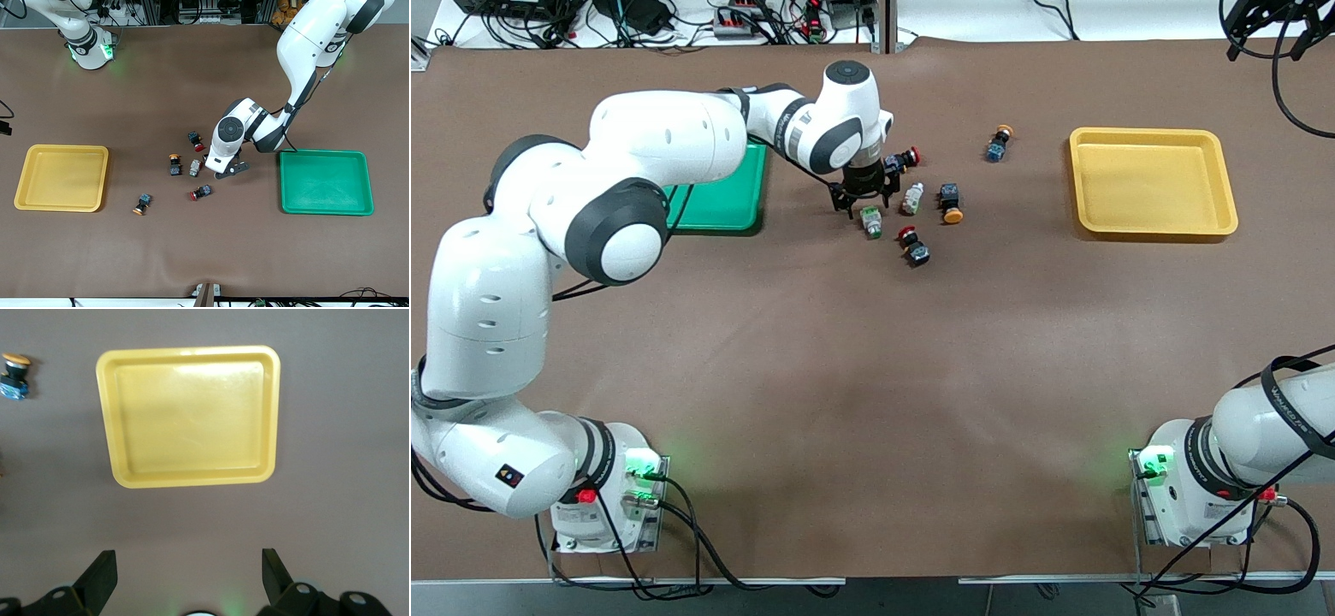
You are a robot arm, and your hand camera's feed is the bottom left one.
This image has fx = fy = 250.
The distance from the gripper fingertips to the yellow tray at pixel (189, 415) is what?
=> 369 millimeters away.
